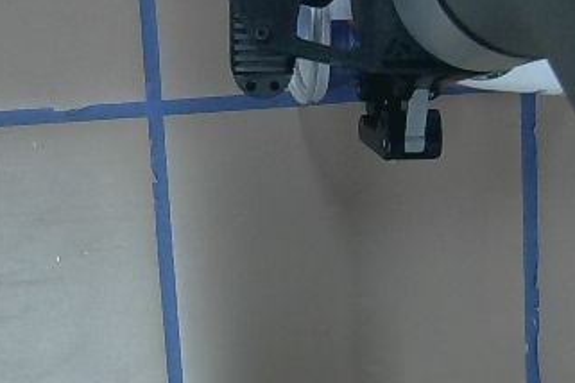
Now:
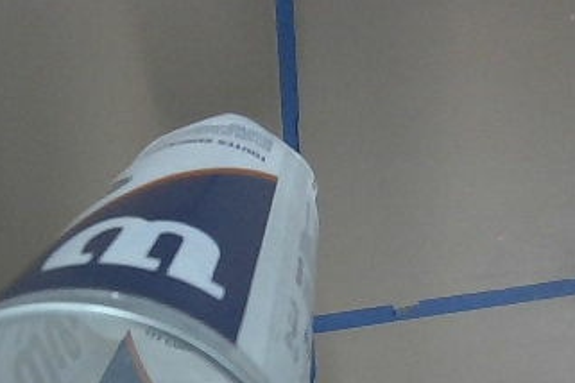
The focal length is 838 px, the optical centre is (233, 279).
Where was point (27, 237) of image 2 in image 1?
out of view
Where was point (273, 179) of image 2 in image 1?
out of view
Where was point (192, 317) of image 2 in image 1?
out of view
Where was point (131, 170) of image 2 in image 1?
out of view
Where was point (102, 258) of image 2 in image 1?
out of view
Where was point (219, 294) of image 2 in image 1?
out of view
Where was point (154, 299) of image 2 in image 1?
out of view
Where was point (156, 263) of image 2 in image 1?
out of view
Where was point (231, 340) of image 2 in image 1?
out of view
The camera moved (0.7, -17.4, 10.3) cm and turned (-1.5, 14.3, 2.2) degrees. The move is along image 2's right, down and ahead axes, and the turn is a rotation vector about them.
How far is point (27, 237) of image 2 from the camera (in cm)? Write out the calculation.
Match in image 1: out of view, so can't triangulate
Depth by eye ≈ 40.9 cm
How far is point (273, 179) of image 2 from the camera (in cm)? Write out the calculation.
Match in image 1: out of view, so can't triangulate
Depth by eye ≈ 23.8 cm
